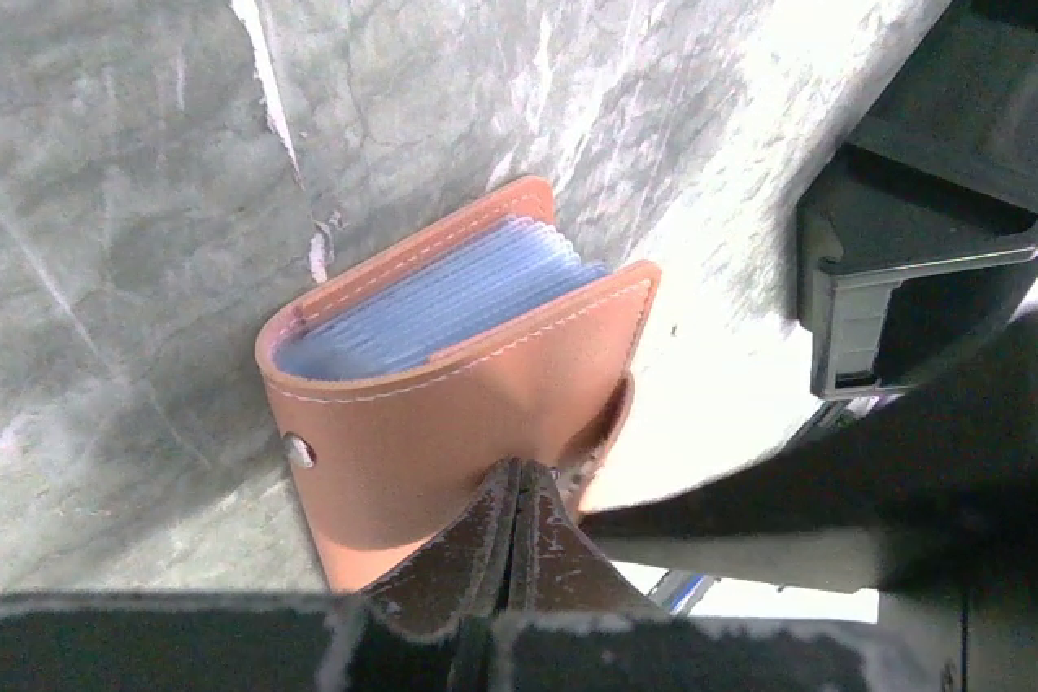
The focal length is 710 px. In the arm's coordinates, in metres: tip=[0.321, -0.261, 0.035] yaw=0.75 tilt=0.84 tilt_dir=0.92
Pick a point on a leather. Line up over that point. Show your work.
Leather: pixel (521, 394)
Going straight down, the gripper lands at: (436, 410)
Error right in the image ≈ 0.001 m
Error up in the image ≈ 0.023 m
Image right, in the arm's axes = (cos(yaw), sin(yaw)) = (cos(0.75), sin(0.75)) = (0.732, 0.682)
Image up, in the arm's axes = (-sin(yaw), cos(yaw)) = (-0.682, 0.732)
Move = error right * image right + error up * image up = 0.001 * (0.732, 0.682) + 0.023 * (-0.682, 0.732) = (-0.015, 0.018) m
New position = tip + move = (0.321, -0.261) + (-0.015, 0.018) = (0.306, -0.243) m
Length of the move = sqrt((-0.015)^2 + 0.018^2) = 0.023 m
Already lined up (within 0.02 m)? 0.023 >= 0.02, so no
